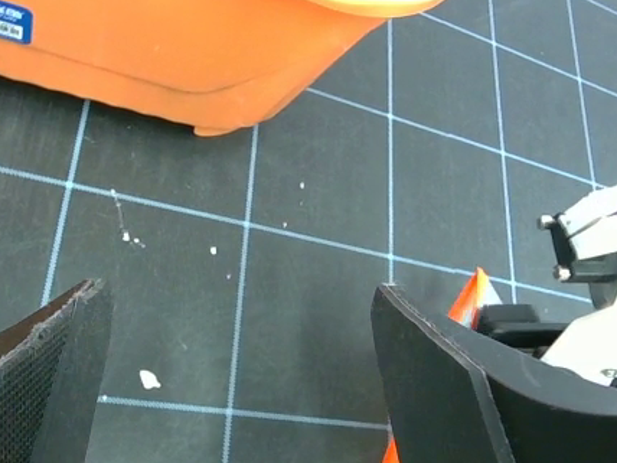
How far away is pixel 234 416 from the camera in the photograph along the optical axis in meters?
0.30

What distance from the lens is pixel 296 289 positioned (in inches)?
13.46

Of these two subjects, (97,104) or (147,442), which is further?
(97,104)

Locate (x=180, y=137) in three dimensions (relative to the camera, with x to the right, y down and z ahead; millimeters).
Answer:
(-76, -56, 333)

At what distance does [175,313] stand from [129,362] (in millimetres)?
36

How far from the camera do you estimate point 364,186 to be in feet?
1.28

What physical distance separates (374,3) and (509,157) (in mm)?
298

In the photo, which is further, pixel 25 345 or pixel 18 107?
pixel 18 107

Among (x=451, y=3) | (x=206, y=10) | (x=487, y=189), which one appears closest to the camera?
(x=206, y=10)

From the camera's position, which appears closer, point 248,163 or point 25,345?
point 25,345

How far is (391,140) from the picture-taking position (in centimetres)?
41.4

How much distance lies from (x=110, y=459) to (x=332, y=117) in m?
0.26

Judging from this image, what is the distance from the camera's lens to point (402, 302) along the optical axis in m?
0.13

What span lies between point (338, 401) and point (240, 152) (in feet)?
0.53

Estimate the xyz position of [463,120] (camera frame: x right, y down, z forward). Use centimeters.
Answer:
(12.1, -8.7, 45.7)

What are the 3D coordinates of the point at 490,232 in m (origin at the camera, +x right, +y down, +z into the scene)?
(0.134, 0.001, 0.435)

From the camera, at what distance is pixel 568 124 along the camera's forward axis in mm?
521

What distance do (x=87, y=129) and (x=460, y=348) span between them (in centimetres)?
26.5

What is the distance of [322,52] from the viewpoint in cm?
25.3

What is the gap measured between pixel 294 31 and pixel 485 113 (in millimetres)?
286

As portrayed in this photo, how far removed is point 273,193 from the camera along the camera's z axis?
35.3cm

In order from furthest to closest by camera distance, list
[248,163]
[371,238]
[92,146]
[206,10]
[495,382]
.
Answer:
[371,238] > [248,163] > [92,146] > [206,10] > [495,382]

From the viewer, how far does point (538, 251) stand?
1.488ft
